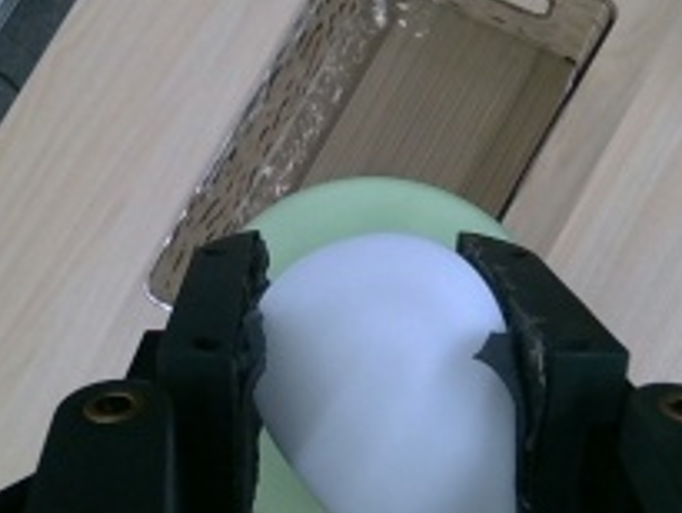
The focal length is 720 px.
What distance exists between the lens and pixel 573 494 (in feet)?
0.273

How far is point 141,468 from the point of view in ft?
0.201

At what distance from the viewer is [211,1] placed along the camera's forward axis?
50.4 centimetres

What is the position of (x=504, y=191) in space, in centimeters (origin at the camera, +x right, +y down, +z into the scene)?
(10.1, -4.0, 45.7)

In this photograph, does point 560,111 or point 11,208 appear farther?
point 11,208

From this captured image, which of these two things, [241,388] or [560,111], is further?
[560,111]

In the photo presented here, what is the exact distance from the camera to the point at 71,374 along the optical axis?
475 millimetres

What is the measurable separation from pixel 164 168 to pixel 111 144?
4.4cm

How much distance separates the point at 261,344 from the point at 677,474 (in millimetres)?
49

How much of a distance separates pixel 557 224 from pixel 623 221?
0.039m

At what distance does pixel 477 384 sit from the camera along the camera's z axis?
0.088 m

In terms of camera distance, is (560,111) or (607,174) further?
(607,174)

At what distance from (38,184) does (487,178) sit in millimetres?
309

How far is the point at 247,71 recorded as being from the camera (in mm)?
493

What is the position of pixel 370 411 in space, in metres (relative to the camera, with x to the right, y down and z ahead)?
(0.003, 0.019, 0.087)

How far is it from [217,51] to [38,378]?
0.255 metres

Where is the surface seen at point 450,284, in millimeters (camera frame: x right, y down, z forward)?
(14, 4, 95)

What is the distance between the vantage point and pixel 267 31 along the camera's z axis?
49.5cm

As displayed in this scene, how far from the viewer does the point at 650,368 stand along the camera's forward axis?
0.431m

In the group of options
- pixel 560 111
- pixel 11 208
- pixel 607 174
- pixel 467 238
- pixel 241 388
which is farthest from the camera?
pixel 11 208

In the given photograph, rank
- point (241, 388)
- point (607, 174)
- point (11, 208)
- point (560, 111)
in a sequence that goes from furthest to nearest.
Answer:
point (11, 208) > point (607, 174) > point (560, 111) > point (241, 388)

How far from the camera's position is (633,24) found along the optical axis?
1.528 feet
